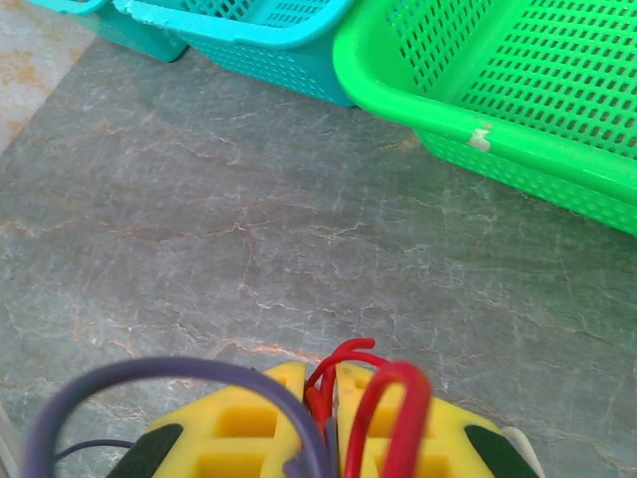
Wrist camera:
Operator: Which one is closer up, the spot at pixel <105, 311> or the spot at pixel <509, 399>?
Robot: spot at pixel <509, 399>
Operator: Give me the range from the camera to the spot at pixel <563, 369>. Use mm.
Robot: 197
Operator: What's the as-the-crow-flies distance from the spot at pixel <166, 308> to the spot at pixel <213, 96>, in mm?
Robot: 222
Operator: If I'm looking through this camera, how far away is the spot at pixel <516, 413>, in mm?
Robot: 198
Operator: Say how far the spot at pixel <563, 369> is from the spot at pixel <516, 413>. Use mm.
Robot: 33
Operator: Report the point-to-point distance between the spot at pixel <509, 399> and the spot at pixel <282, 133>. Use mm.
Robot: 260
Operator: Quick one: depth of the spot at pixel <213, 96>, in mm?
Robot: 401
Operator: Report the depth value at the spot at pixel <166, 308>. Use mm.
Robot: 313
